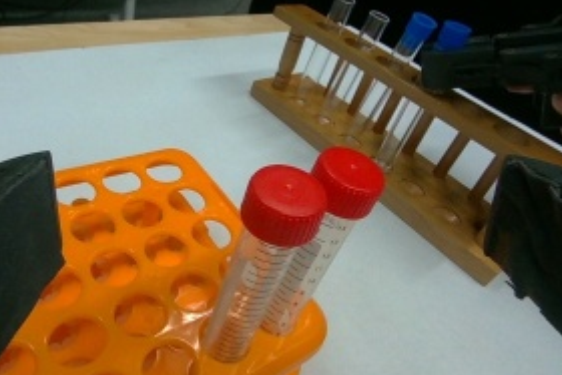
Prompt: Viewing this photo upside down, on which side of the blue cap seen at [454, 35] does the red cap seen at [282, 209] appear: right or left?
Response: Right

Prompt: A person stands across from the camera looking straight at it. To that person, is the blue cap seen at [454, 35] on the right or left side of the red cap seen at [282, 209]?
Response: Left

